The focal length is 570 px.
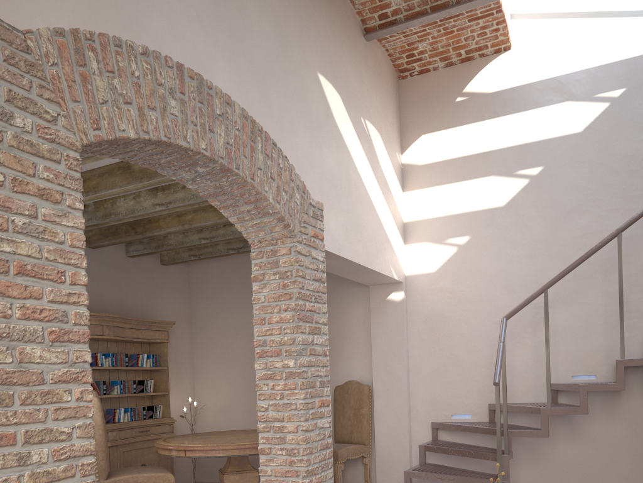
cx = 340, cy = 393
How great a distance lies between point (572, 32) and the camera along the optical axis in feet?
17.3

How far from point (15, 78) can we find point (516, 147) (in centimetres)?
464

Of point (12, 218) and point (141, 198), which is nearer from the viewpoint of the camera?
point (12, 218)

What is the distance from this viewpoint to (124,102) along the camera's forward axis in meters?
2.57

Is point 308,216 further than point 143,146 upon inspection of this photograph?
Yes

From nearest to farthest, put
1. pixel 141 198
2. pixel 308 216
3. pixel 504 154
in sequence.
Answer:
1. pixel 308 216
2. pixel 141 198
3. pixel 504 154

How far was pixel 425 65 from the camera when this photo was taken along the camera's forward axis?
5.79 m

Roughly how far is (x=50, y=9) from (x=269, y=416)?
2577 mm

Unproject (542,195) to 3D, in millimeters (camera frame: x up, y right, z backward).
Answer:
(1891, 1921, -5430)

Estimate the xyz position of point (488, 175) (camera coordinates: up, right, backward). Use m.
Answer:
(2.16, 1.47, -5.64)

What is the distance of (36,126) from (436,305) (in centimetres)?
432

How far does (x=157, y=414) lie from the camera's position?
21.1 feet

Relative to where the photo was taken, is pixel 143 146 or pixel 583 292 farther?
pixel 583 292

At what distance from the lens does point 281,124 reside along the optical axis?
382 cm

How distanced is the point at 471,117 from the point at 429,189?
2.58ft

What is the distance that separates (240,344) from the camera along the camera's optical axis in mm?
7000

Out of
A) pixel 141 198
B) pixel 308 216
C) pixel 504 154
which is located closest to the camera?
pixel 308 216

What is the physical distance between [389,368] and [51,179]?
423 centimetres

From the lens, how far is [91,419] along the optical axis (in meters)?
2.37

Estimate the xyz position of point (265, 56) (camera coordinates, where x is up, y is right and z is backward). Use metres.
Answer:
(2.17, -0.49, -3.66)

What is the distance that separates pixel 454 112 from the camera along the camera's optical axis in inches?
227

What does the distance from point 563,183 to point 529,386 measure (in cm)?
192

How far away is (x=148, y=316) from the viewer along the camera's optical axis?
664 centimetres
